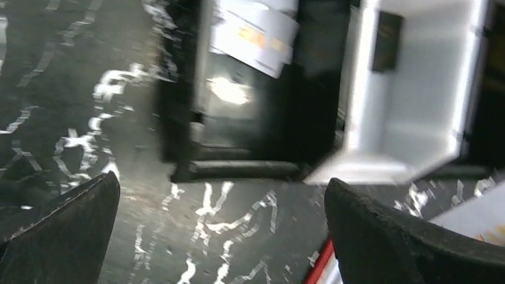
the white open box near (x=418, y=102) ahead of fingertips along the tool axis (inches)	6.3
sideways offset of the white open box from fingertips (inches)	right 7.3
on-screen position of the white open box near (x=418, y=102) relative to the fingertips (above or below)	above
